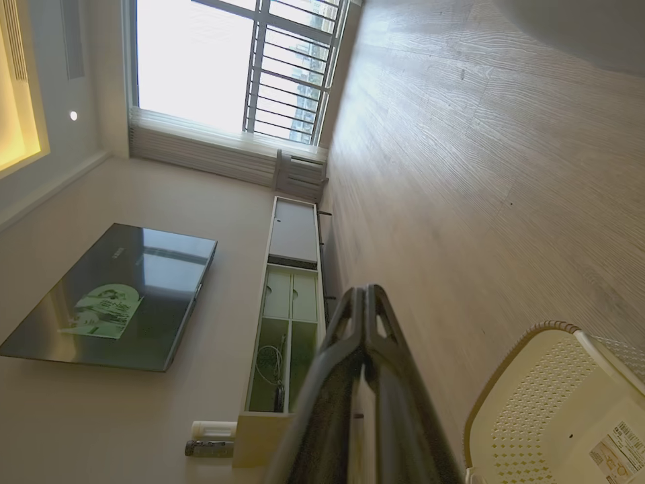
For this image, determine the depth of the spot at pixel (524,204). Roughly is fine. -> 2 ft
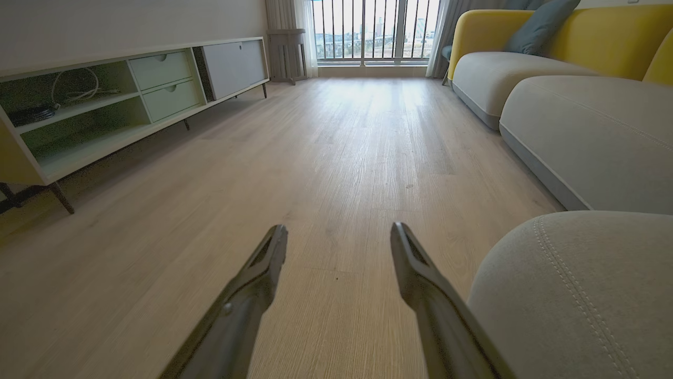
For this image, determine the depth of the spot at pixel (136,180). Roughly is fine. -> 4 ft
